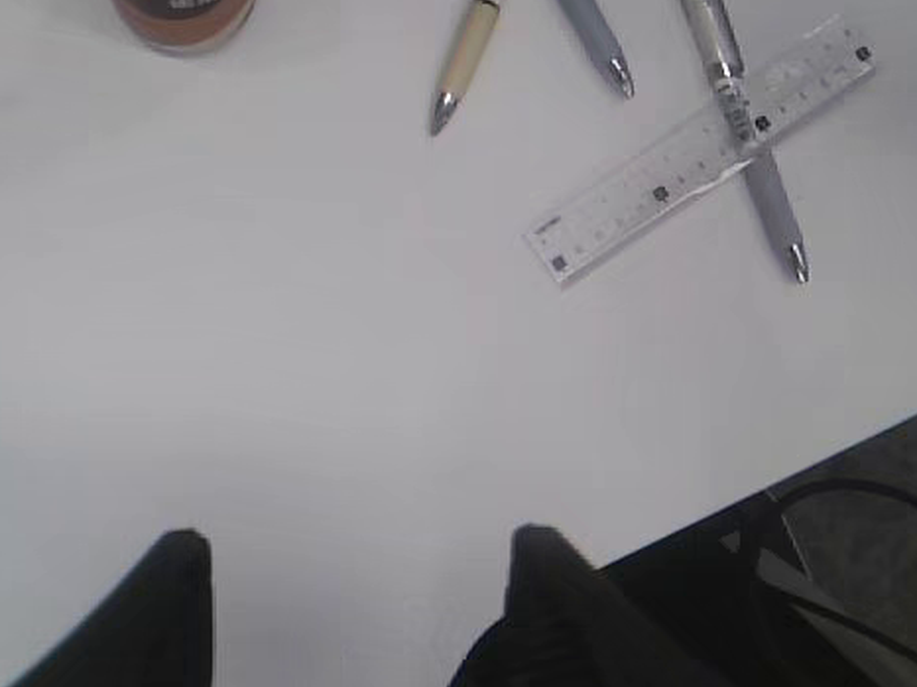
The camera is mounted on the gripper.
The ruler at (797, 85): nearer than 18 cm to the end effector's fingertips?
No.
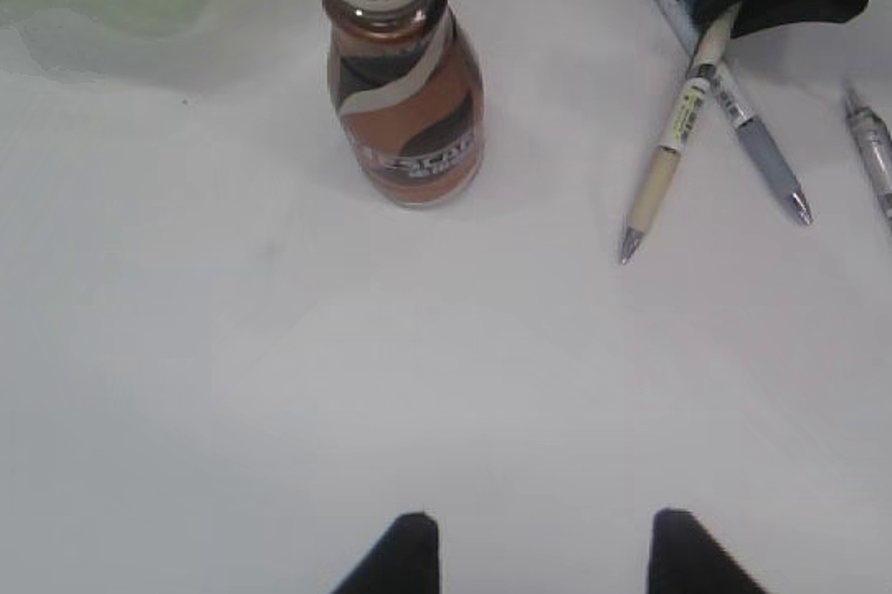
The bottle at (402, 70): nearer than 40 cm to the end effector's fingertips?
Yes.
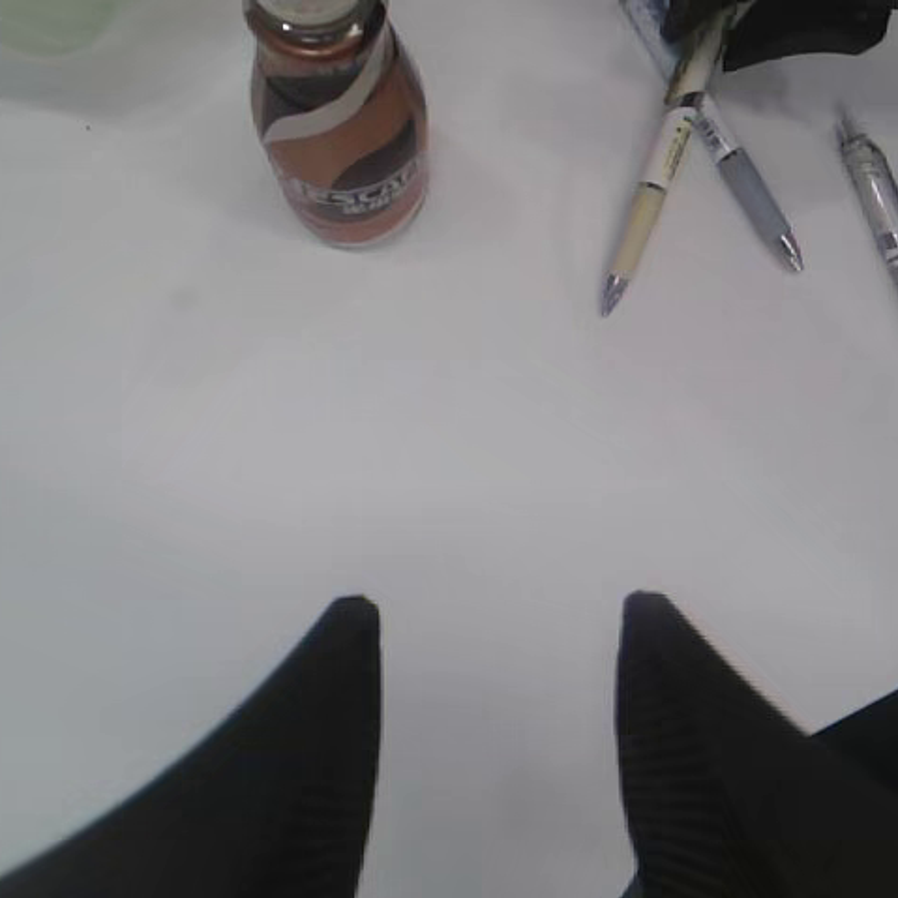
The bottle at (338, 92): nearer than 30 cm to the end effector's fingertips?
Yes.
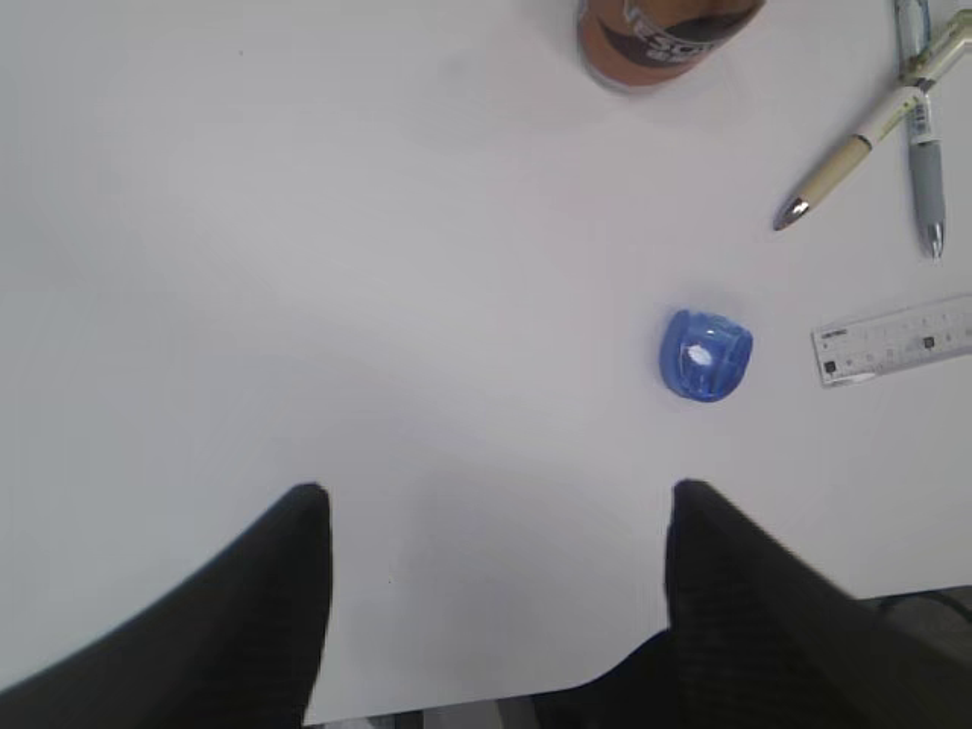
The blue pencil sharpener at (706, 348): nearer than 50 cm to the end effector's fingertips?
Yes.
